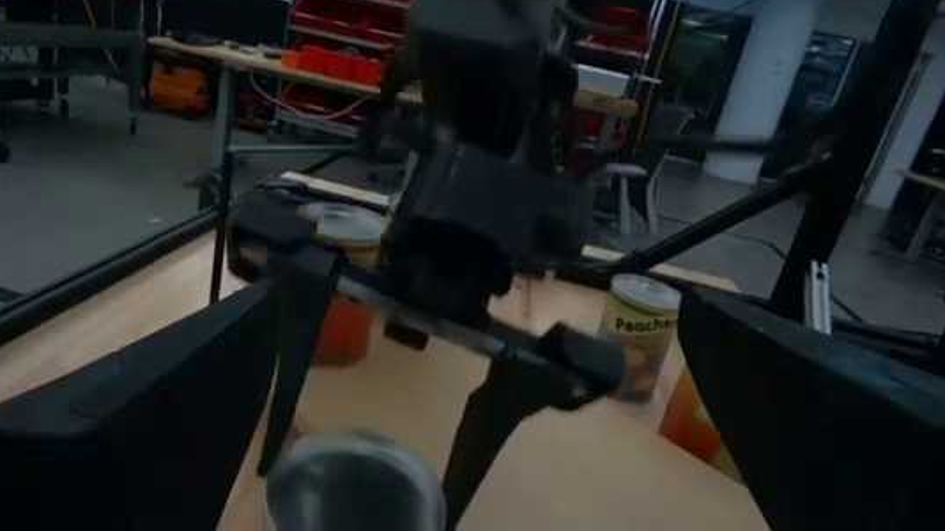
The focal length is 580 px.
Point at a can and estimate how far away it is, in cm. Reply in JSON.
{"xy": [643, 301], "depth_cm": 50.9}
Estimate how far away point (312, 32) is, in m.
3.67
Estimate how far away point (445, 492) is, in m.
0.23
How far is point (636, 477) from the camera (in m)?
0.36
